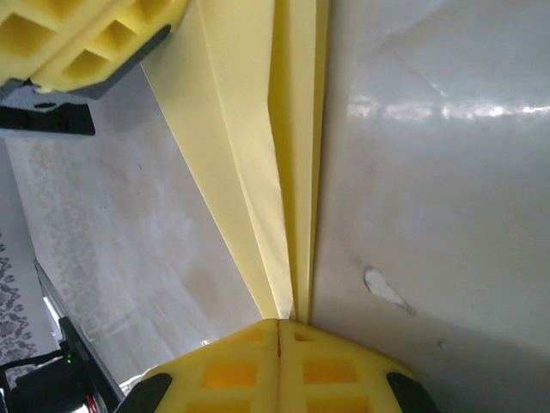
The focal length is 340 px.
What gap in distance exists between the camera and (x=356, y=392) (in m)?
0.06

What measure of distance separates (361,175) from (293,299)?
0.04 m

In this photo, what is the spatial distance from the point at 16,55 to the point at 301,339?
87 millimetres

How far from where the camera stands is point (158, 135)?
0.12 meters

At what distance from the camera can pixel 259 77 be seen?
7.6cm

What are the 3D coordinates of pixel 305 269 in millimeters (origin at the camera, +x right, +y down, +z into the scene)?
(7, 14, 81)

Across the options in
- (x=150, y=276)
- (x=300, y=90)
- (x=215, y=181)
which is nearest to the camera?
(x=300, y=90)

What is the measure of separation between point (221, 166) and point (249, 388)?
0.200 ft

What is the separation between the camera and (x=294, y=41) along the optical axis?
66 mm

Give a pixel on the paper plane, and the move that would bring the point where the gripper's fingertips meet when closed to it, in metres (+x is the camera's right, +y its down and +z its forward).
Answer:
(288, 155), offset (0.002, -0.048, -0.017)

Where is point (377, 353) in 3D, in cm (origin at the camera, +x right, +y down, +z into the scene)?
(2.2, 3.1, 7.2)

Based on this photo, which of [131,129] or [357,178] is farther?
[131,129]

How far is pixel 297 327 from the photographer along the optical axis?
84 mm

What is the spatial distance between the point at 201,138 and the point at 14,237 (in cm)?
64.1

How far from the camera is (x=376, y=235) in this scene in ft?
0.21

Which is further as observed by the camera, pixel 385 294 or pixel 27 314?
pixel 27 314

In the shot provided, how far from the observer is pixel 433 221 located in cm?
5.7

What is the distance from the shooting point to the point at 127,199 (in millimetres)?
165
